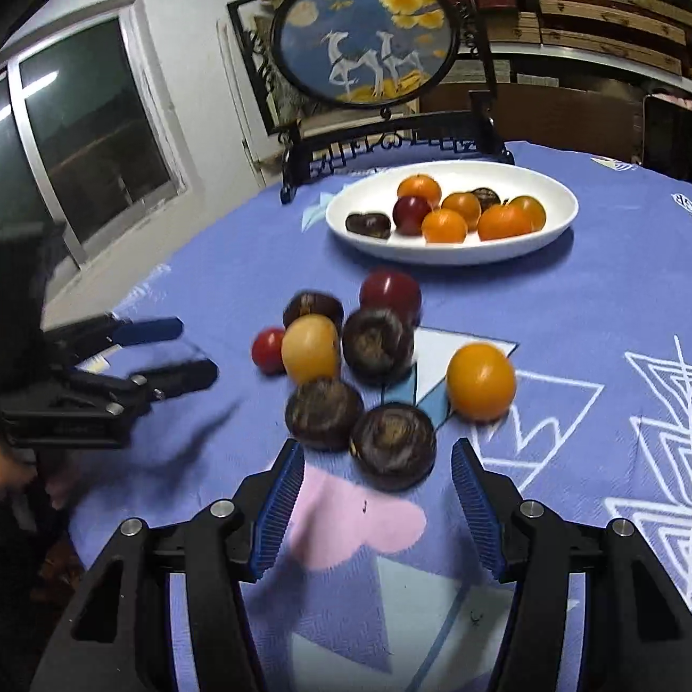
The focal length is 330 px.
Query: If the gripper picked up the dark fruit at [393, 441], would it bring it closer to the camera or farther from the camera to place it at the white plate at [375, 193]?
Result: Farther
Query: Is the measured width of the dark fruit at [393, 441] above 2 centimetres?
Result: Yes
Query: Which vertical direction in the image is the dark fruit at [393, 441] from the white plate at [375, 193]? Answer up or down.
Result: Down
